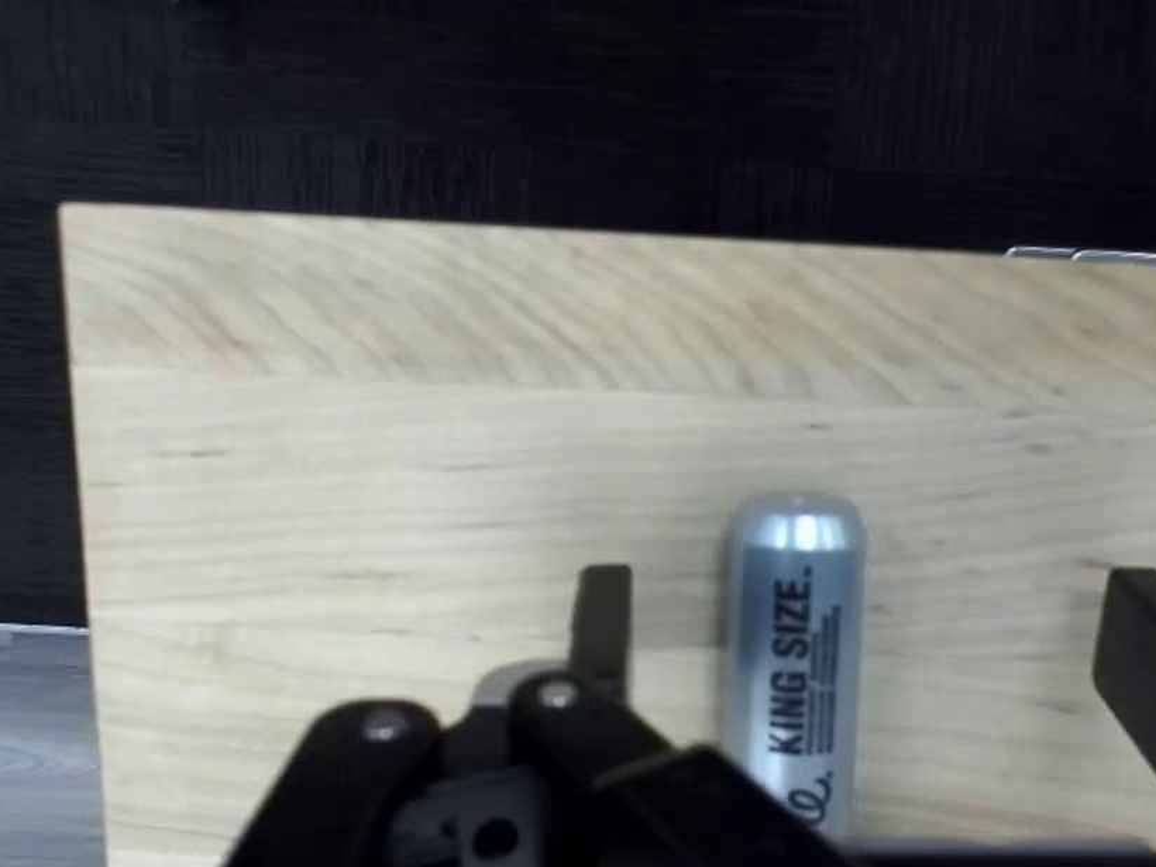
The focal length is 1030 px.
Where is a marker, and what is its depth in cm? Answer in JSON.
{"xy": [795, 647], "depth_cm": 15.3}
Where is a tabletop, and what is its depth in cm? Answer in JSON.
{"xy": [367, 520], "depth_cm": 16.8}
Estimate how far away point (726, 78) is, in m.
0.951
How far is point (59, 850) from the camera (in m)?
1.109
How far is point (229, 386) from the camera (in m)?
0.163
